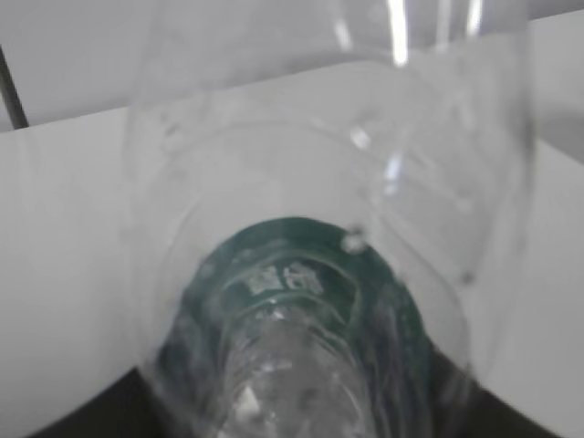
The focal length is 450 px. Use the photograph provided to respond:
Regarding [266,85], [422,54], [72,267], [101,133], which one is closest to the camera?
[72,267]

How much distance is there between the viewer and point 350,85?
1.182 feet

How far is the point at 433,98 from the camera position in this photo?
1.168 ft

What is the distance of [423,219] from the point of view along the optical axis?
9.75 inches

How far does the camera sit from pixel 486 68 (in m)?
0.404

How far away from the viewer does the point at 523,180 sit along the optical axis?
279mm

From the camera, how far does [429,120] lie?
32.9 centimetres

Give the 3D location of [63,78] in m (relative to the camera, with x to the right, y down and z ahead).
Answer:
(-0.136, -0.075, 0.269)

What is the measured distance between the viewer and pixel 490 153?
300 millimetres

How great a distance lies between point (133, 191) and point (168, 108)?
8.7 centimetres

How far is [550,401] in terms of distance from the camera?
173 mm

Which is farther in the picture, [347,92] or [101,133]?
[347,92]

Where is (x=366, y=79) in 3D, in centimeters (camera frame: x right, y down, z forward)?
(6.1, -10.3, 37.1)

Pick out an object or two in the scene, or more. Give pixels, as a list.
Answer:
- bottle (301, 302)

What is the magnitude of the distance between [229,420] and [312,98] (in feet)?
0.966

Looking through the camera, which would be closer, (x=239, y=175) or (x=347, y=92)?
(x=239, y=175)

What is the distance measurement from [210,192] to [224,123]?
7.2cm

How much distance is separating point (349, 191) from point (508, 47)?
0.289m
